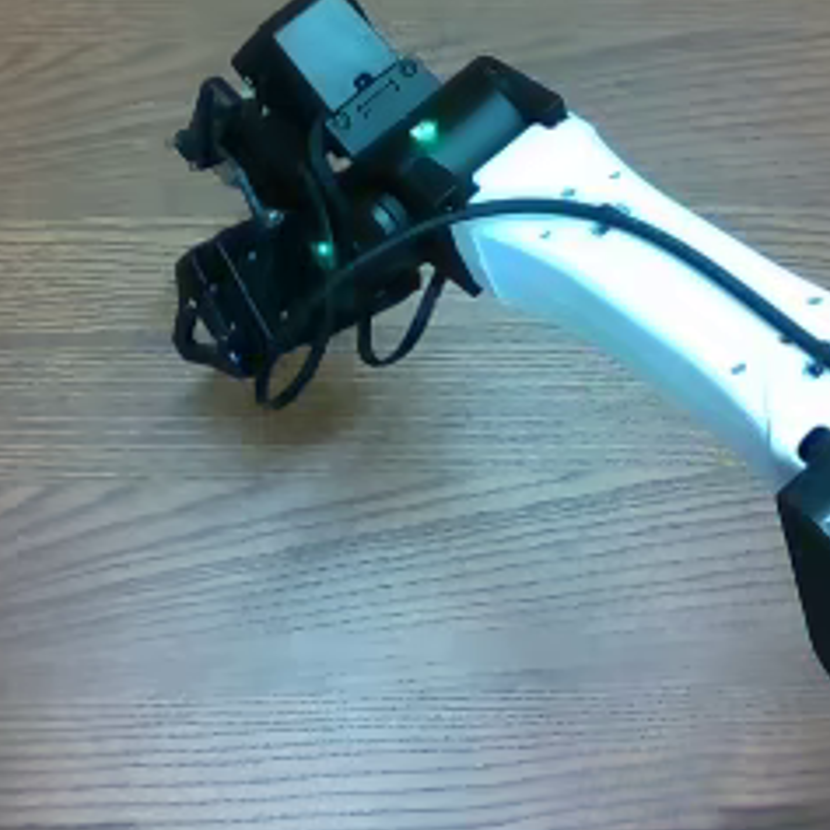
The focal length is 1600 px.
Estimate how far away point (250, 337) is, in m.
0.76
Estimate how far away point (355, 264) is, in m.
0.72
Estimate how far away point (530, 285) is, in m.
0.59
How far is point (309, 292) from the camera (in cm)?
74.8
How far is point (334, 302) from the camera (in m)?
0.75
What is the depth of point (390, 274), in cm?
72.2
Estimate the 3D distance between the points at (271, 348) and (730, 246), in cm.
26.9
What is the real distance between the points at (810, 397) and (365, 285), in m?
0.28
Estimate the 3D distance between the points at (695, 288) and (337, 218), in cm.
23.7
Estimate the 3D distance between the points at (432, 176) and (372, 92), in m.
0.08
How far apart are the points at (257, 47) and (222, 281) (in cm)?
12.3
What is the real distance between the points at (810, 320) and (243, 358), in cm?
32.4
